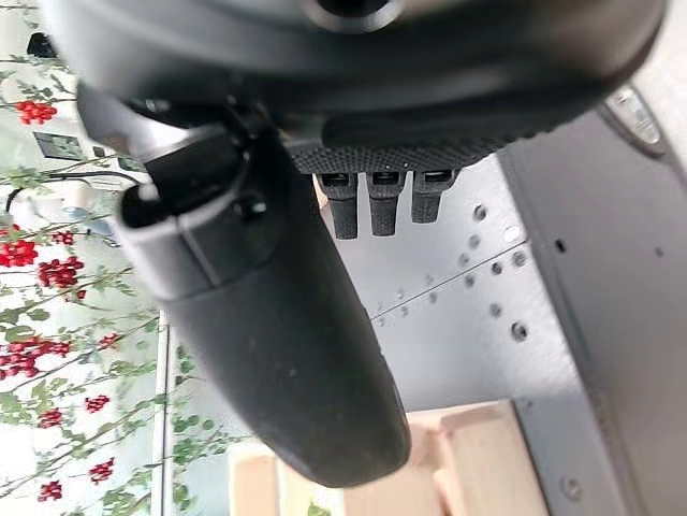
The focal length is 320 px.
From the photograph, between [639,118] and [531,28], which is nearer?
[531,28]

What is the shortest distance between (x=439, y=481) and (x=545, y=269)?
15.7 centimetres

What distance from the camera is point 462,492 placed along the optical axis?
19.0 centimetres

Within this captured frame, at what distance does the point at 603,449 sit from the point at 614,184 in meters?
0.254

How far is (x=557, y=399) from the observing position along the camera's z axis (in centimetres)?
21.0

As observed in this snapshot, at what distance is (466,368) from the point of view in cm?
27.9

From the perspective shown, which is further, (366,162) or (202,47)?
(366,162)

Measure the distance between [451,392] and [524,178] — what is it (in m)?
0.195

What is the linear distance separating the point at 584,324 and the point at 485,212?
0.107m

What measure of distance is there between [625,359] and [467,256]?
12.8 centimetres

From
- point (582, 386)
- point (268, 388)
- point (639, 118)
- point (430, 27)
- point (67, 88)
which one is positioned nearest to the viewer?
point (430, 27)

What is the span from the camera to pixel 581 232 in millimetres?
260

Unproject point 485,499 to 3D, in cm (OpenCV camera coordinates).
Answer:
(8.6, 14.0, 19.3)

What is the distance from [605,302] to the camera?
23.5 cm

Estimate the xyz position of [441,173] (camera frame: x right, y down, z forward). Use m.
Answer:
(0.033, -0.032, 0.109)

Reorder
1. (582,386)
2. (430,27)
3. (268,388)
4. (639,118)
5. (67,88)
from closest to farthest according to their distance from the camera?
1. (430,27)
2. (268,388)
3. (582,386)
4. (639,118)
5. (67,88)

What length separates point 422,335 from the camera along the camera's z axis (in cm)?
33.4

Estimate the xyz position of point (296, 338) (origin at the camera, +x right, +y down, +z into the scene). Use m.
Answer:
(-0.009, 0.013, 0.060)

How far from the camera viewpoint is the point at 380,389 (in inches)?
2.86

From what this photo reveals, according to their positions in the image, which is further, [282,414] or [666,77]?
[666,77]

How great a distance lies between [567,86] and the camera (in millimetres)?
48

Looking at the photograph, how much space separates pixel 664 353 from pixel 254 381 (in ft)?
1.019

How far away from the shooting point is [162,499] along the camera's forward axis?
74.7 cm
